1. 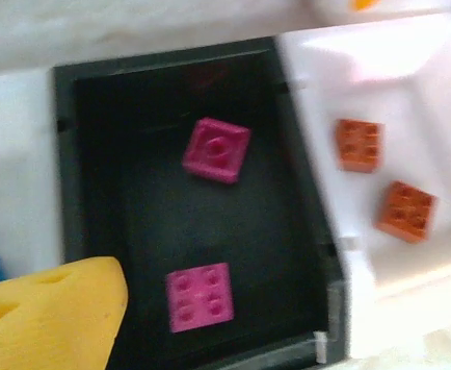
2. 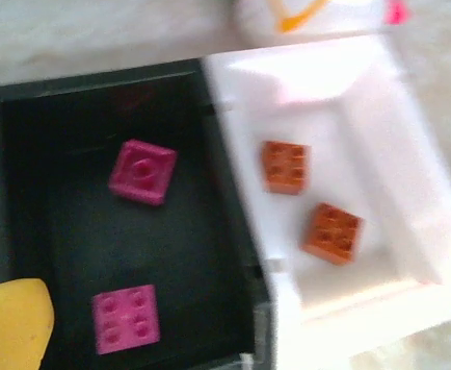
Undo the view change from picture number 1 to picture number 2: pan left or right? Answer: left
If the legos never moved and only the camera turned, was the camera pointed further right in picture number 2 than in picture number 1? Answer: yes
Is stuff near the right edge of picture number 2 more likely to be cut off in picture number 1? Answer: yes
